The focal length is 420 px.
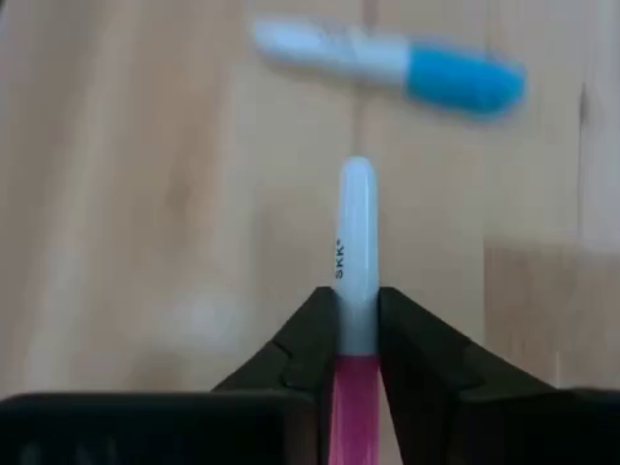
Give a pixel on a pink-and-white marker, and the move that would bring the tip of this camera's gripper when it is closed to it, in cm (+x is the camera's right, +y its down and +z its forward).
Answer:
[355,246], offset (-0.1, -1.6, 0.1)

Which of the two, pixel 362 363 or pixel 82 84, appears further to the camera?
pixel 82 84

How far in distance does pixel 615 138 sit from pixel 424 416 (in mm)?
120

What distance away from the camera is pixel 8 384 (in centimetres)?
12.1

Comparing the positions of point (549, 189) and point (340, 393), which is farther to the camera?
point (549, 189)

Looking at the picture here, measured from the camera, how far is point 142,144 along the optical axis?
0.445 ft

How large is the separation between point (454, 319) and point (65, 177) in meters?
0.128

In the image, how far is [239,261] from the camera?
0.418ft

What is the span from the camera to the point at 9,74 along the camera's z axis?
141 mm

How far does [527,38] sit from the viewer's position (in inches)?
5.59

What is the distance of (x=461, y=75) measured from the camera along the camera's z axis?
128 mm

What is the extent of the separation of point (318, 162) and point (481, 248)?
0.057m

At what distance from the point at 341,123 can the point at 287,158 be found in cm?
2.1

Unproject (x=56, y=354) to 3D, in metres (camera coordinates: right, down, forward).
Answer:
(-0.074, 0.036, 0.123)

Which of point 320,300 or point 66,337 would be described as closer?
point 320,300

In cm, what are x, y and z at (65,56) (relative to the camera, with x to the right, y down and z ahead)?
(-8.3, -6.0, 14.3)

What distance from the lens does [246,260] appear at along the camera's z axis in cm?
12.8

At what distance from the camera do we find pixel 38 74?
0.141 meters
